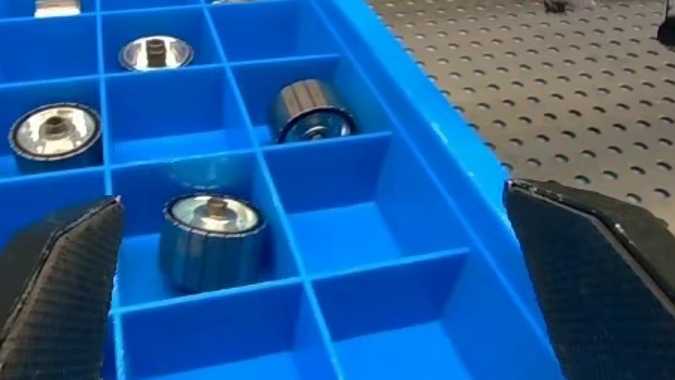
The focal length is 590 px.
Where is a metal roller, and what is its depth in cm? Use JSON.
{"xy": [213, 231], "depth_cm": 17.9}
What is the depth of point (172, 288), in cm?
19.6
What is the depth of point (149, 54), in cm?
26.4
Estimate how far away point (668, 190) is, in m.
0.268
